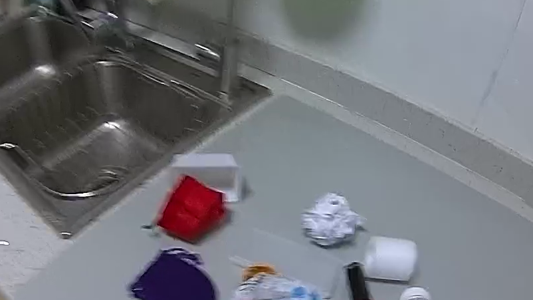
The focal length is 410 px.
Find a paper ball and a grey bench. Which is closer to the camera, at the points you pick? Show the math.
Paper ball: pixel (331, 219), depth ≈ 41.8 cm
Grey bench: pixel (480, 245), depth ≈ 47.2 cm
Compare the depths: 41.8 < 47.2
Closer: paper ball
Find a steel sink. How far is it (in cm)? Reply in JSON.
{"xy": [81, 112], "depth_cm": 71.4}
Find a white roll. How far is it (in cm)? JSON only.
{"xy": [390, 259], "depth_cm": 39.6}
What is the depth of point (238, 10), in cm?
66.5
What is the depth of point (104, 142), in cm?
74.0
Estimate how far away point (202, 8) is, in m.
0.70
